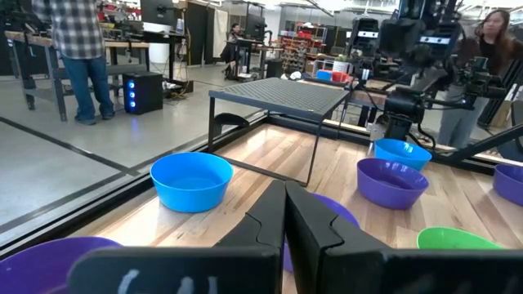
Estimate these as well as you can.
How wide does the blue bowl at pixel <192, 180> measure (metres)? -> 0.099 metres wide.
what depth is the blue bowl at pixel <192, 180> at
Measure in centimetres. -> Looks like 42.8 centimetres.
